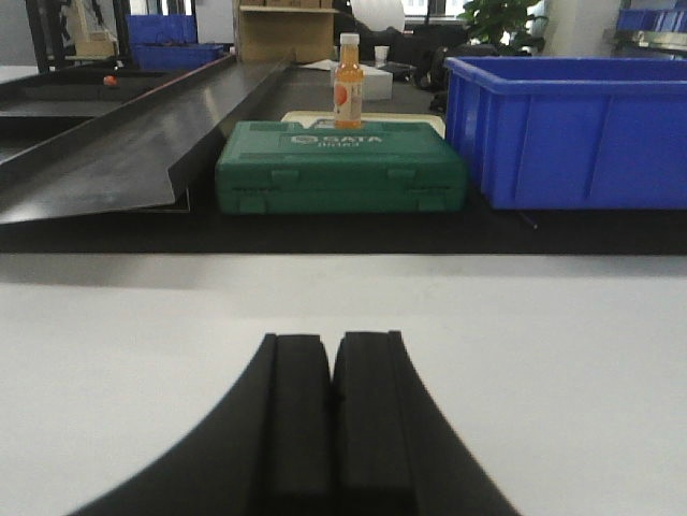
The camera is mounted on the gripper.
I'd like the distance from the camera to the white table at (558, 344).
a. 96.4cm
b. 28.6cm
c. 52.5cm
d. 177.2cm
c
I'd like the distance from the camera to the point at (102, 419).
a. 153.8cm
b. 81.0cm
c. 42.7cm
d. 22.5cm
c
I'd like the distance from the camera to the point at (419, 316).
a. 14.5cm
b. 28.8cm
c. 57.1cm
c
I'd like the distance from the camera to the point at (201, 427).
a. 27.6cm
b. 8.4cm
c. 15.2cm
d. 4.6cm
b
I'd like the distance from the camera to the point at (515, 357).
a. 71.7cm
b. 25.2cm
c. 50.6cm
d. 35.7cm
c
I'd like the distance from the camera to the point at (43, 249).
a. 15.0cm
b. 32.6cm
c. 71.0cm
c
